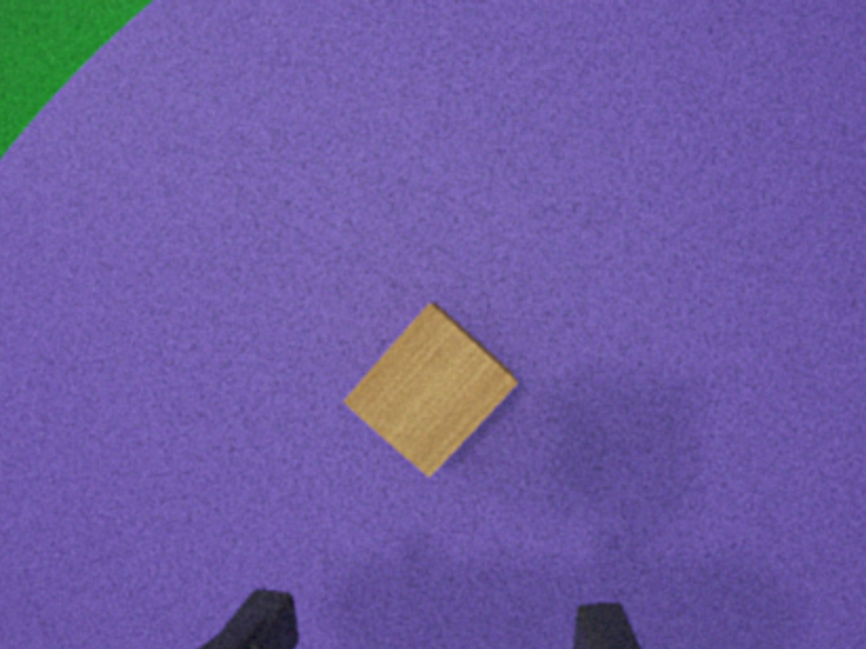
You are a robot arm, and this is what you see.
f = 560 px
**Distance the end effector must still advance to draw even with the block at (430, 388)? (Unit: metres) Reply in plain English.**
The gripper's remaining advance to be level with the block at (430, 388) is 0.080 m.

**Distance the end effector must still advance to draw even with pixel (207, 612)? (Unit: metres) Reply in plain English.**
The gripper's remaining advance to be level with pixel (207, 612) is 0.109 m.

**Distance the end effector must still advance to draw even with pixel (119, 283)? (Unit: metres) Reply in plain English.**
The gripper's remaining advance to be level with pixel (119, 283) is 0.105 m.

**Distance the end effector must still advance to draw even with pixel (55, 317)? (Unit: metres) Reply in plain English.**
The gripper's remaining advance to be level with pixel (55, 317) is 0.104 m.

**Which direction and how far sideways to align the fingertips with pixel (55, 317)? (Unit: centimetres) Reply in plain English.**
The sideways correction needed to align the end effector with pixel (55, 317) is 18.9 cm left.

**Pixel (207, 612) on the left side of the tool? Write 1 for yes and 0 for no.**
1

